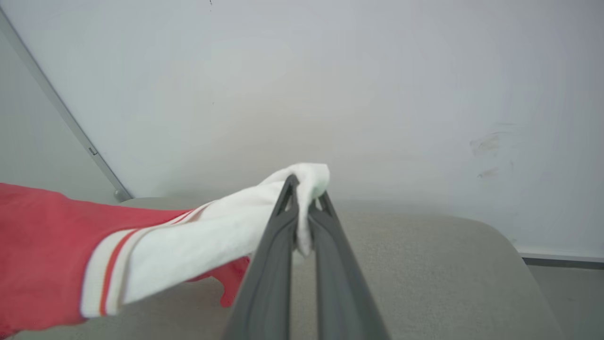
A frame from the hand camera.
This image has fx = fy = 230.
[request] What's the camera depth reading for pixel x=45, y=105?
[reply] Roughly 30.5 in.
[request] Does pixel x=203, y=18 fall at a range of less than 17 in from the camera? Answer yes or no.
[reply] No.
[request] Let me know the depth of pixel x=399, y=79.
[reply] Roughly 20.3 in.
[request] I need to know: is pixel x=205, y=139 over 50 in from the camera? Answer yes or no.
[reply] No.
[request] What is the true 3D distance from pixel x=399, y=79 to pixel x=203, y=18?
[reply] Roughly 18.8 in.
[request] Compared to pixel x=466, y=95, how much farther from the lens is pixel x=84, y=136?
[reply] Roughly 14.5 in.
[request] How far back from the lens is pixel x=359, y=194?
[reply] Roughly 28.6 in.
[request] Kindly provide the distance between pixel x=466, y=95 and pixel x=45, y=105.
[reply] Roughly 51.5 in.
